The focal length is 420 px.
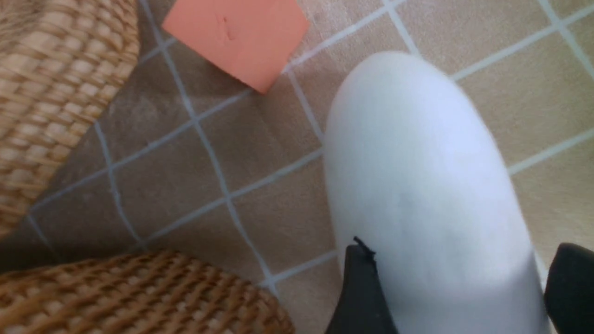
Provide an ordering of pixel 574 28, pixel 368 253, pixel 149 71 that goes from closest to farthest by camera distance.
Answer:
1. pixel 368 253
2. pixel 574 28
3. pixel 149 71

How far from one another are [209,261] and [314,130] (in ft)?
0.260

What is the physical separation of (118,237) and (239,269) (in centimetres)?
6.6

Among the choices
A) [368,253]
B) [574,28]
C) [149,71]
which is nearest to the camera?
[368,253]

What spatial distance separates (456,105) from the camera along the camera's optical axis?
13.2 cm

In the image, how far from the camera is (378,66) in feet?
0.478

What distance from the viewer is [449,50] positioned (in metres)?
0.176

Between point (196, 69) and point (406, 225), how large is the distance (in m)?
0.143

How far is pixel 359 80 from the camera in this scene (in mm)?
146

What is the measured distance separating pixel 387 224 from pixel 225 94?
11.9 centimetres

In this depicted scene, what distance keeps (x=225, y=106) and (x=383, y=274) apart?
124 mm

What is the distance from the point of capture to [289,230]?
191 mm

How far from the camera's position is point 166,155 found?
21.4 cm

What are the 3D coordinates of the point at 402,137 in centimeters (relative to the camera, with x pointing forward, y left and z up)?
(12.8, -3.1, 1.1)

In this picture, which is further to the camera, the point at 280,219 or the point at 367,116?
the point at 280,219

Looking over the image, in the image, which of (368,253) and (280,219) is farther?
(280,219)

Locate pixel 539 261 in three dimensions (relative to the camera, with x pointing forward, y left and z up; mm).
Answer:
(161, -91, -34)

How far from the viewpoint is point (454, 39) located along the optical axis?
17.5 centimetres

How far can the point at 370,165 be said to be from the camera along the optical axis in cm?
13.0

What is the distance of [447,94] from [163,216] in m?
0.145

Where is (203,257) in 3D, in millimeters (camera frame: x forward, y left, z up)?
(200, 46, -41)

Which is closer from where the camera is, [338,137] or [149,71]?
[338,137]

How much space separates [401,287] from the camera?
0.115m
